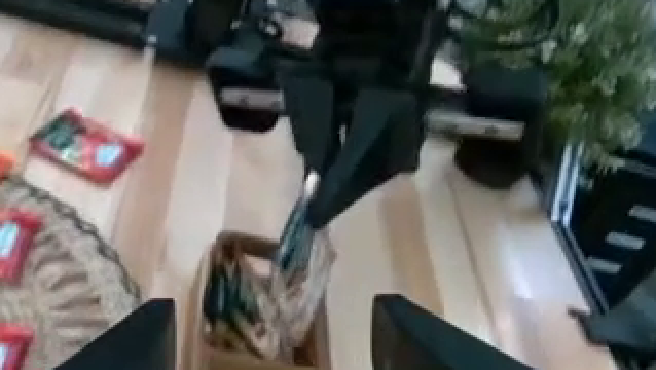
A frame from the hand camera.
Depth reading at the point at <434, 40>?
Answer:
~39 centimetres
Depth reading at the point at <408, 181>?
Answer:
~65 centimetres
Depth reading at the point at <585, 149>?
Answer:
~60 centimetres
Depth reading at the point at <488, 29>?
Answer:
~60 centimetres
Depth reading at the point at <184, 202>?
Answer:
~51 centimetres
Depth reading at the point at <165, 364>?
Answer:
~9 centimetres
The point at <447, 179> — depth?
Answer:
~68 centimetres
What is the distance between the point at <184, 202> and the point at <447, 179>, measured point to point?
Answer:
~28 centimetres
